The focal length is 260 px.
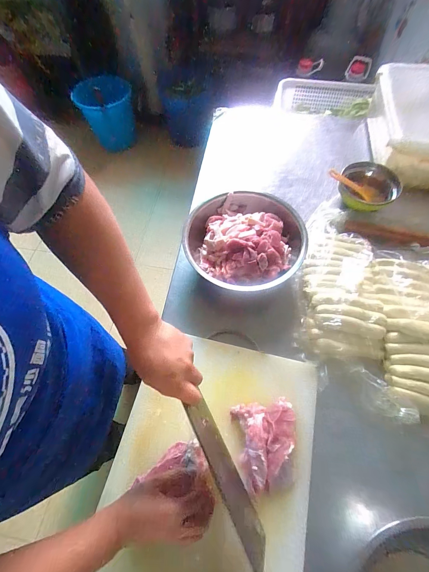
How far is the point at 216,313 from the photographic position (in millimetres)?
597

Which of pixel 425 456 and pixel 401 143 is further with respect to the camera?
pixel 401 143

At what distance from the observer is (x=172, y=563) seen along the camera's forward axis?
38.9 cm

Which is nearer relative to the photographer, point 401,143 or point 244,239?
point 244,239

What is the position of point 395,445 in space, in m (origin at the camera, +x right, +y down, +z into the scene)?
(0.305, 0.270, 0.447)

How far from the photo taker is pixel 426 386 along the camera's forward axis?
1.505 feet

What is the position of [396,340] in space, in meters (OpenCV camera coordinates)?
(0.346, 0.103, 0.504)

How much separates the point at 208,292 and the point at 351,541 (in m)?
0.475

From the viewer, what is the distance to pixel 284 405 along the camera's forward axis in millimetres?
455

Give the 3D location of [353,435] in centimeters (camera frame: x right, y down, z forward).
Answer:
(24.3, 26.1, 46.1)

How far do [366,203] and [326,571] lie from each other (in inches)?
27.60

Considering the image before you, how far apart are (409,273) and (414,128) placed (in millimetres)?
548

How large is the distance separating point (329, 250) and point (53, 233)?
54.7 cm

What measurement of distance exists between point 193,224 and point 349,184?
1.331ft

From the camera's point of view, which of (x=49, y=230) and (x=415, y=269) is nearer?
(x=49, y=230)

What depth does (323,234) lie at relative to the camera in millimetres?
634

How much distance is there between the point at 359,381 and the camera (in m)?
0.476

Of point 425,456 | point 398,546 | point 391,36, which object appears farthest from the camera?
point 391,36

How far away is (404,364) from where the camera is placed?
48.1cm

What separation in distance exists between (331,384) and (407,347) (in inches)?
6.23

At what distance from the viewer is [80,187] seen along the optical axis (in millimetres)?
276

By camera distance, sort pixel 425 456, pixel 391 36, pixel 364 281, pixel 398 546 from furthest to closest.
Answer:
pixel 391 36 → pixel 364 281 → pixel 425 456 → pixel 398 546

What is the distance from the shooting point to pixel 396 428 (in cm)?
45.3
